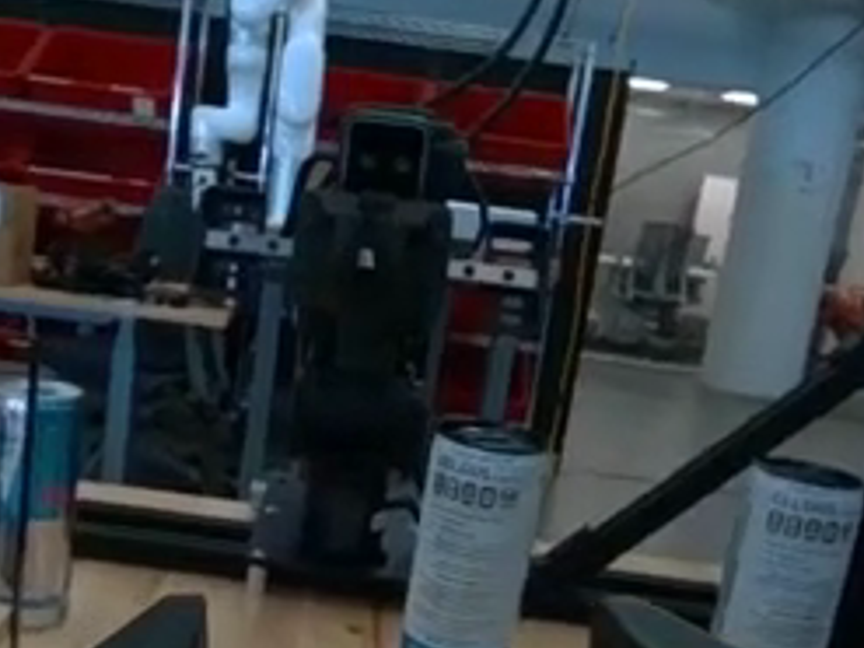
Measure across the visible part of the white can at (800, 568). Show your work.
Real span ≈ 5.6 cm
Edge pixels: (728, 549), (843, 580)
Apparent span = sqrt((843 - 728)^2 + (580 - 549)^2) = 119 px
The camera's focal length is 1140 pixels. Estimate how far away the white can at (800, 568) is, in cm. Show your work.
Depth = focal length * real span / apparent span = 1140 * 5.6 / 119 = 53.6 cm
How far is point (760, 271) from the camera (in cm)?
479.5
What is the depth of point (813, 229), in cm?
477.6
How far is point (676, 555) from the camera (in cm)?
85.4
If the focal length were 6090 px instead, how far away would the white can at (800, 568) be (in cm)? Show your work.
Depth = focal length * real span / apparent span = 6090 * 5.6 / 119 = 286.6 cm
